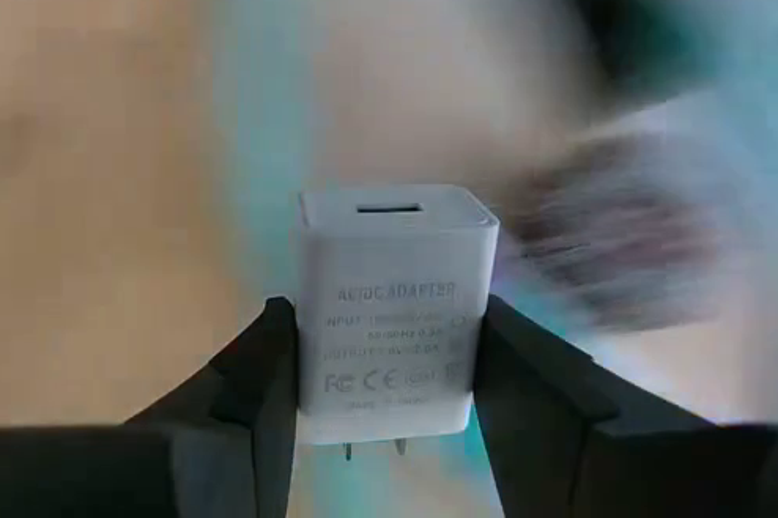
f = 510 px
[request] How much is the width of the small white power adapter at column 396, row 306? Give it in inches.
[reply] roughly 1.3 inches
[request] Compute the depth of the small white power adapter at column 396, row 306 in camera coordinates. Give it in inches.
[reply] roughly 3.3 inches
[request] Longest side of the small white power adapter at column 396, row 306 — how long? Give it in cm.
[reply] roughly 4.6 centimeters
